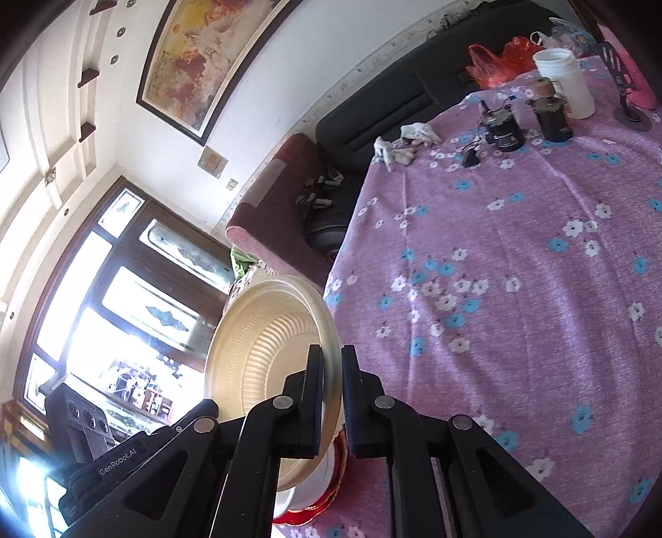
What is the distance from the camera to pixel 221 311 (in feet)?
9.974

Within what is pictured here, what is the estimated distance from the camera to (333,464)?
21.3 centimetres

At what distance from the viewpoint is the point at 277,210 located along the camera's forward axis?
1.375 meters

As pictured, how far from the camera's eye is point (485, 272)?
0.247m

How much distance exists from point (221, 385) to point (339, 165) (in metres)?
1.589

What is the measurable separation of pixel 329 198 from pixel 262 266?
1.124 meters

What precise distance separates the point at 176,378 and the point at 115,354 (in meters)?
0.854

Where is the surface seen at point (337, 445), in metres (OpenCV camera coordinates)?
(0.011, 0.166, 0.228)

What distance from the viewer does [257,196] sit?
1330 mm

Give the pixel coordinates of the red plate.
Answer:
(305, 511)

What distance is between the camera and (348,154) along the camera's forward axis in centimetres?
144.5

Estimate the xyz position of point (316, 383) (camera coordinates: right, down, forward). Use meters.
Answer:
(-0.004, 0.037, 0.091)

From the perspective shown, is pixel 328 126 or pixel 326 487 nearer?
pixel 326 487

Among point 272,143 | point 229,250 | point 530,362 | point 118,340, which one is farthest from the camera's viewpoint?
point 229,250

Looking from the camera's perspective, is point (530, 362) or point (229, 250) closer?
point (530, 362)

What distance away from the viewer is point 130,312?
90.72 inches

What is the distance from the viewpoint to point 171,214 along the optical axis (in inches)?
111.90

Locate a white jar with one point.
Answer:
(564,82)

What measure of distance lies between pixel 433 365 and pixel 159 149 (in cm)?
307.6
